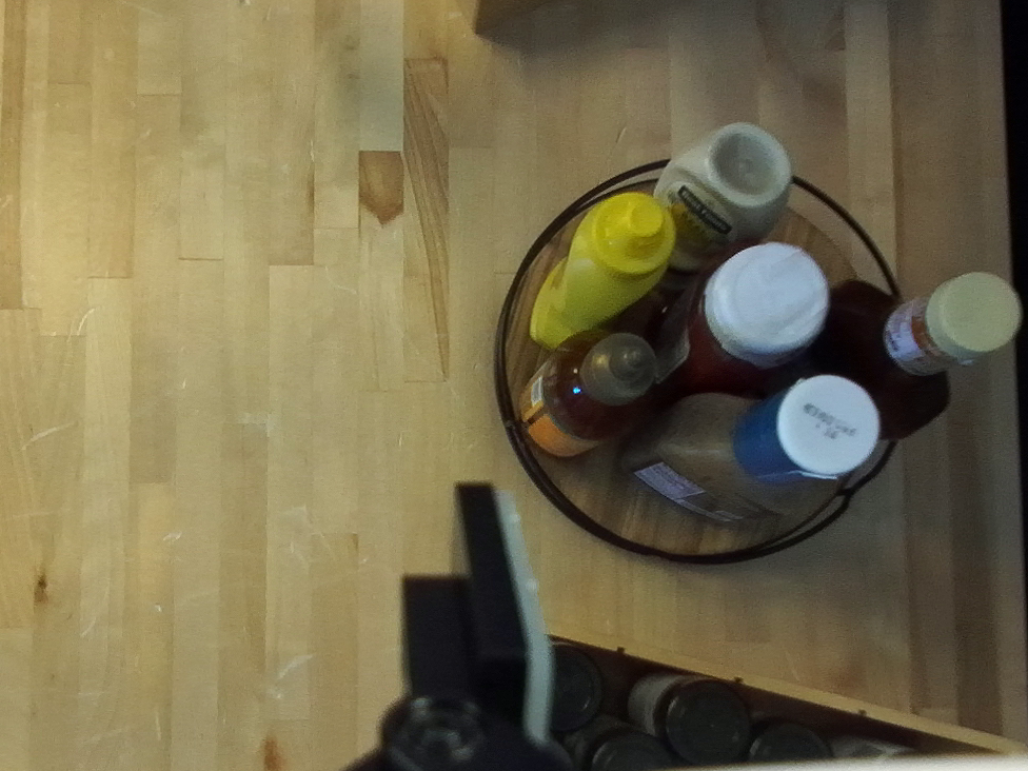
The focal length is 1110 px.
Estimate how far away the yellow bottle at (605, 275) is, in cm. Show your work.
Real size ≈ 4.1 cm
Edge pixels: (569, 253), (640, 296)
Size in the image = √((640 − 569)² + (296 − 253)²) = 83 px
Distance = focal length × real size ÷ size in the image = 1110 × 4.1 ÷ 83 = 54.8 cm
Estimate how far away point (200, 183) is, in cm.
69.6
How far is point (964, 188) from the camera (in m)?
0.699
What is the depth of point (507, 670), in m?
0.122
